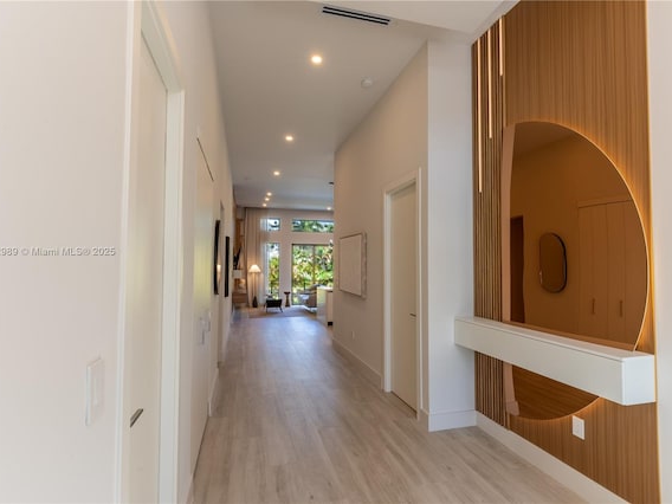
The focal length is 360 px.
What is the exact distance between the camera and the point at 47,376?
0.66m

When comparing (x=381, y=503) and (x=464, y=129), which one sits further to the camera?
(x=464, y=129)

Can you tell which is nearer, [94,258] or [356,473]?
[94,258]

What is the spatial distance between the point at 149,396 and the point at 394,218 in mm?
3008

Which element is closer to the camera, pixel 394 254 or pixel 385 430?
pixel 385 430

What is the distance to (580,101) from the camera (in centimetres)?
227

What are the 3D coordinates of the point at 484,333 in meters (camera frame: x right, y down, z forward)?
(1.16, 0.63, 2.78)

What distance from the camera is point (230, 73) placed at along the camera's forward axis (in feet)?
12.4

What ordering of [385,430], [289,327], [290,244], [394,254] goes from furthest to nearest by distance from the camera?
[290,244] > [289,327] > [394,254] > [385,430]

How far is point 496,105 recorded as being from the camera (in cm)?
301

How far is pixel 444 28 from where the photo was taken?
116 inches

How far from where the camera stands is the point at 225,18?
2.90m

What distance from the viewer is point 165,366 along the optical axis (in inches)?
66.2

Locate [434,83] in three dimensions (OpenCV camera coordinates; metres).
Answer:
(0.88, -1.49, 3.17)

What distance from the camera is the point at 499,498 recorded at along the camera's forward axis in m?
2.16

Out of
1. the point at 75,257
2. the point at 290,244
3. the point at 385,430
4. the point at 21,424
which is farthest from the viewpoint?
the point at 290,244

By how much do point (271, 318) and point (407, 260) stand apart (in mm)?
6924

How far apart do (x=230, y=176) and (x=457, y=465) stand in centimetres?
612

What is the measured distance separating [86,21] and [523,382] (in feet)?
10.5

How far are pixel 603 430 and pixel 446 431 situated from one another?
126 centimetres

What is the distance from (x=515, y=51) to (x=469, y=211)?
4.28 ft

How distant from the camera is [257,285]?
12634mm

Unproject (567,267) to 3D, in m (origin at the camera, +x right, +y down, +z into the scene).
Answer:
(1.65, 0.11, 2.54)
